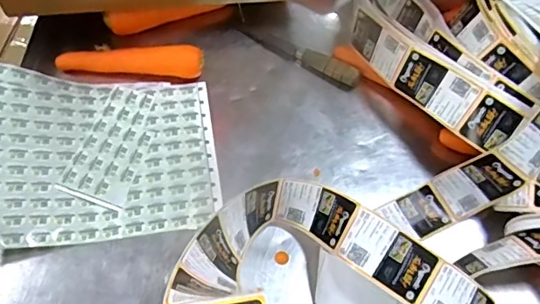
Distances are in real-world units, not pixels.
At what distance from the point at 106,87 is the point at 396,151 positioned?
1.341ft

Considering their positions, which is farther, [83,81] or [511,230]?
[83,81]

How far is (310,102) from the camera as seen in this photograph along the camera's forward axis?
689 millimetres

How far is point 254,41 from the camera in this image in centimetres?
73.2

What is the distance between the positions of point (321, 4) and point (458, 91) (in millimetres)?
280

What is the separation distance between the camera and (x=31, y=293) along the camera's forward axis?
0.55m

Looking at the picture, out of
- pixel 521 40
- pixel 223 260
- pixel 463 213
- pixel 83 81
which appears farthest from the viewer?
pixel 83 81

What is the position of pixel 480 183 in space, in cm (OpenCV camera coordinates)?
(25.3, 3.8, 59.4)

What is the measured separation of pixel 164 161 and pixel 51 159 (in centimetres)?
13.8

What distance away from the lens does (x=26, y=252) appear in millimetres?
570

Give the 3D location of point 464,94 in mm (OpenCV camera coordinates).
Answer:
(231, -69, 586)

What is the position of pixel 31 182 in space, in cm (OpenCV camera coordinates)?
(-28.7, 3.7, 58.8)

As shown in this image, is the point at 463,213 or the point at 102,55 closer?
the point at 463,213

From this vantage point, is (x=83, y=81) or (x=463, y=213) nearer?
(x=463, y=213)

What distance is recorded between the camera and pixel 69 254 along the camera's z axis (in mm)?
575

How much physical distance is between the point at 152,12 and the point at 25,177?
0.964 feet

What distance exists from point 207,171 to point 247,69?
0.17m

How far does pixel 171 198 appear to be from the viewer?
0.61m

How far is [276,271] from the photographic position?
0.59 metres

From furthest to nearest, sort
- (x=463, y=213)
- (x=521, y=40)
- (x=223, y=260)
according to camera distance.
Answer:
(x=463, y=213) > (x=521, y=40) > (x=223, y=260)

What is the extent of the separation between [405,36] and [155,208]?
14.91 inches

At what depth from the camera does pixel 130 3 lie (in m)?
0.70

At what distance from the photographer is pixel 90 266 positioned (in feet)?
1.87
